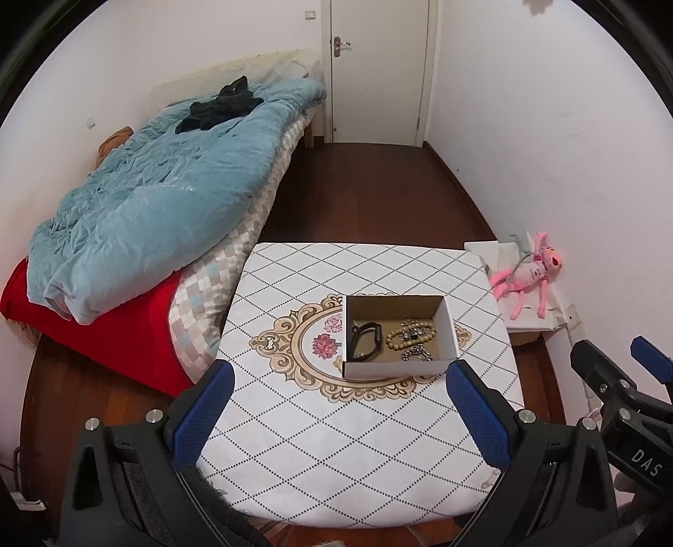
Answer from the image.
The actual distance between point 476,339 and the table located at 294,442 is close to 37.4 centimeters.
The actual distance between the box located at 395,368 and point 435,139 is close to 214.8 centimeters.
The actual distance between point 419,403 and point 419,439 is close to 6.0 centimeters.
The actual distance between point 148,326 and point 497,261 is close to 115.0 centimeters.
